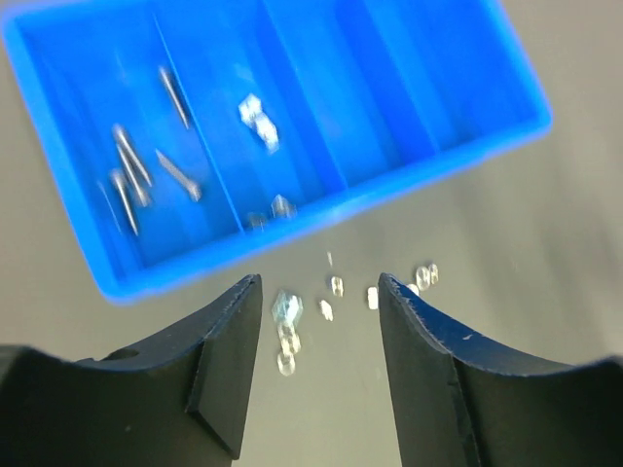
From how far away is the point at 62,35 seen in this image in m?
0.260

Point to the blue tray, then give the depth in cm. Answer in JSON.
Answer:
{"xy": [185, 265], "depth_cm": 23.1}

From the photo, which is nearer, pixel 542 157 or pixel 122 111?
pixel 122 111

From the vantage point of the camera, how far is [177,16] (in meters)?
0.282

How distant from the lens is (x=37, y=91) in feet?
0.763

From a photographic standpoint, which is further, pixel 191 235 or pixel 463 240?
pixel 463 240

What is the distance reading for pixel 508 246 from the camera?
36.6 centimetres

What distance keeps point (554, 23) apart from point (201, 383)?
518mm

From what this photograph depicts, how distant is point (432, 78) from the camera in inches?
14.63

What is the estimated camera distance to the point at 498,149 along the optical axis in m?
0.285

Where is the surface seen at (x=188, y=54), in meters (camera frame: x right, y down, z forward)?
(-0.110, -0.154, 0.325)

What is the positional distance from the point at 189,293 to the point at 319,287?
0.354ft

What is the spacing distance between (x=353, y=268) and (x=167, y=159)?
183mm

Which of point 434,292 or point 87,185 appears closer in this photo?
point 87,185

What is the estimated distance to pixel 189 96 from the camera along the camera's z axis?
0.328 meters

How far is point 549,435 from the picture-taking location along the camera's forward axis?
1.68 inches

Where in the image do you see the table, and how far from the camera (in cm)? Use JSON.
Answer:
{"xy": [545, 292], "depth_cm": 36.6}

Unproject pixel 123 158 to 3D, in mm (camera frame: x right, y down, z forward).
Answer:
(-157, -62, 306)

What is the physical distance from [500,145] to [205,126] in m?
0.239
